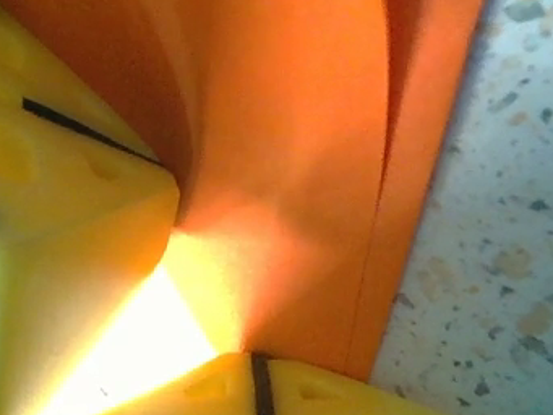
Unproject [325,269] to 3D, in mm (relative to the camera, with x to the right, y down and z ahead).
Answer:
(6, 8, 80)

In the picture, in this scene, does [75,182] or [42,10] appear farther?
[42,10]

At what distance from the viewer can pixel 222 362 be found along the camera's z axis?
0.089 m

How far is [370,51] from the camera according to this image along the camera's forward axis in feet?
0.208

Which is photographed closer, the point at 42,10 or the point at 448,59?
the point at 448,59

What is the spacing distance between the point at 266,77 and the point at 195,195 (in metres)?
0.021

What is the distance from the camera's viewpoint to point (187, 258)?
0.091 meters

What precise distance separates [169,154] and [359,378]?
0.039 meters

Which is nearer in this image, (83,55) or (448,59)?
(448,59)

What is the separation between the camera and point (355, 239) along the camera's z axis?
0.075 meters

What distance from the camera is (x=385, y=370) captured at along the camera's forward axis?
0.084 metres

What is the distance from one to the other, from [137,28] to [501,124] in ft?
0.146

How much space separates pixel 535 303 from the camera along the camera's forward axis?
0.227ft

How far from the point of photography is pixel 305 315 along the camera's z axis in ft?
0.277

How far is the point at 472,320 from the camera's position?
74 millimetres

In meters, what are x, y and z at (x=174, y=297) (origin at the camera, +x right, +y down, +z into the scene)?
(-0.016, 0.014, 0.098)

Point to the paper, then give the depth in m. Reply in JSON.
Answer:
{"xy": [274, 2], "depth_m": 0.066}
